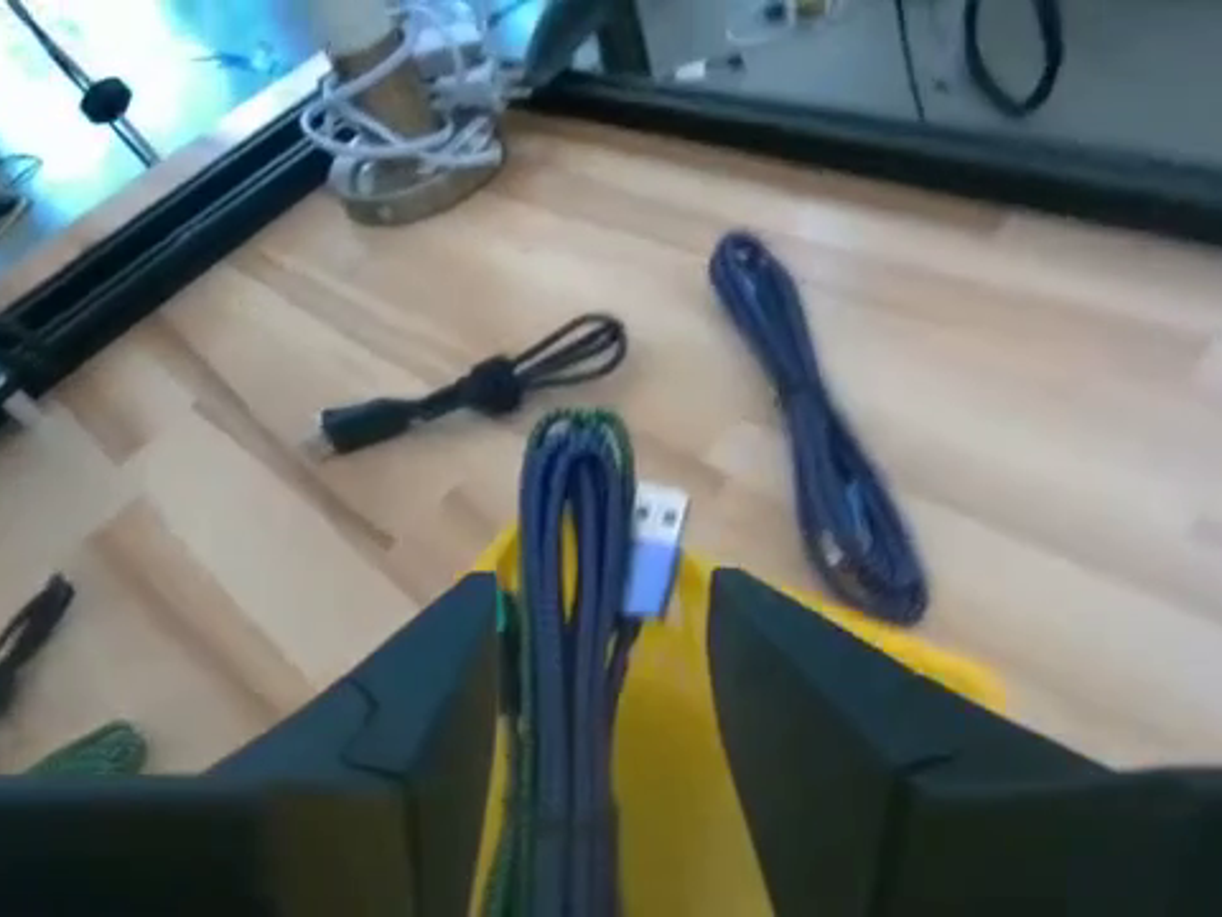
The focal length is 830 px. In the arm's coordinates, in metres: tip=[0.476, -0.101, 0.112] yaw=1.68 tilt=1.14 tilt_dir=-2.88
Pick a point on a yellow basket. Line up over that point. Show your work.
Yellow basket: pixel (693, 874)
Where the gripper would land: (737, 873)
Offset right in the picture ≈ -0.011 m
Offset up in the picture ≈ 0.001 m
Picture right, in the arm's axes = (cos(yaw), sin(yaw)) = (cos(1.68), sin(1.68)) = (-0.109, 0.994)
Picture up, in the arm's axes = (-sin(yaw), cos(yaw)) = (-0.994, -0.109)
Move = offset right × picture right + offset up × picture up = -0.011 × (-0.109, 0.994) + 0.001 × (-0.994, -0.109) = (0.000, -0.011) m
New position = tip + move = (0.476, -0.101) + (0.000, -0.011) = (0.476, -0.112) m
Distance to move = √(0.000² + (-0.011)²) = 0.011 m
Lined up before the move (within 0.02 m)? 0.011 < 0.02, so yes
